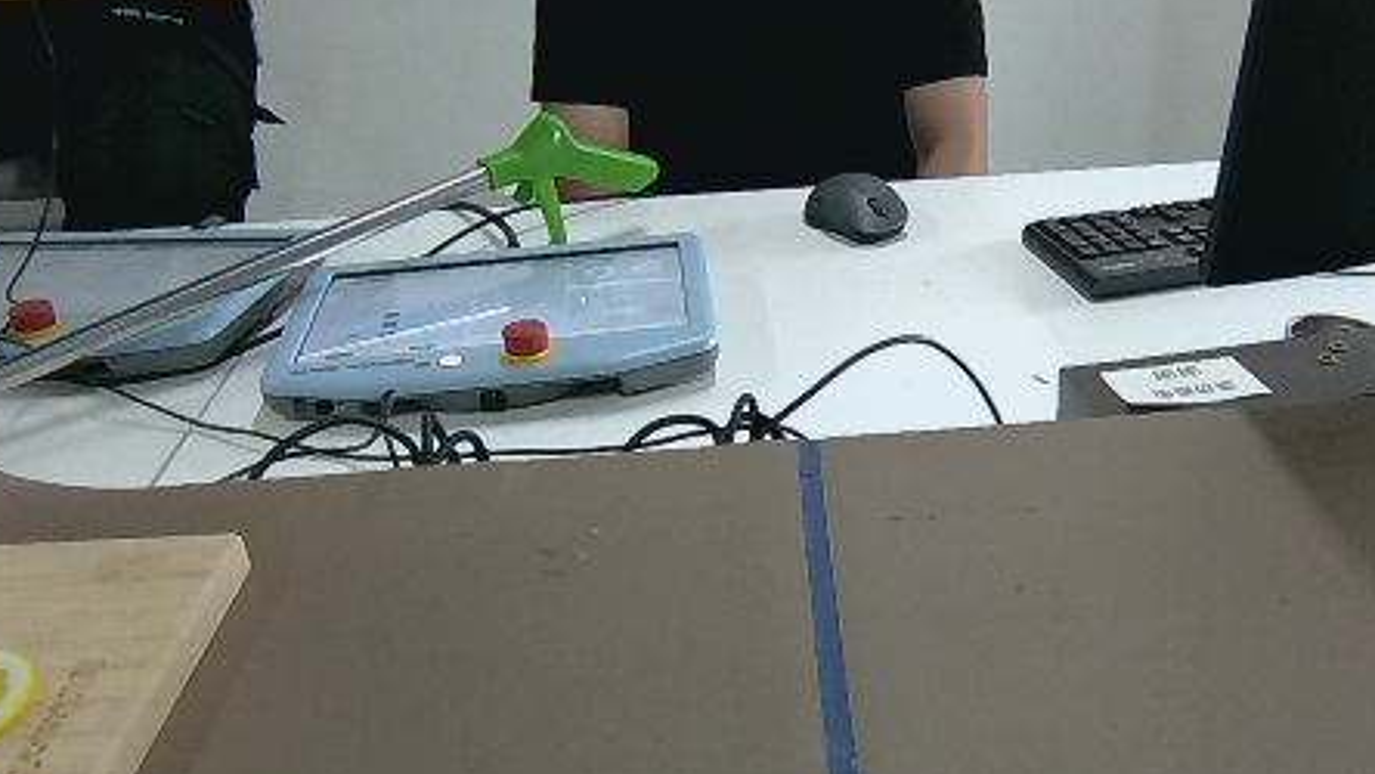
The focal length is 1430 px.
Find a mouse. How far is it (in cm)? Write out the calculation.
Location: (850, 205)
Edges: (806, 208), (905, 208)
Apparent size = 905 − 806 = 99 px
Actual size ≈ 8.6 cm
Depth = focal length × actual size ÷ apparent size = 1430 × 8.6 ÷ 99 = 124.2 cm
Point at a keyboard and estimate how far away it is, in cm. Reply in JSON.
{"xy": [1131, 252], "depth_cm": 110.0}
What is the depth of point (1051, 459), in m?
0.64
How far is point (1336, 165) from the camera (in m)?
0.70
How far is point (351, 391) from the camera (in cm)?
90.9
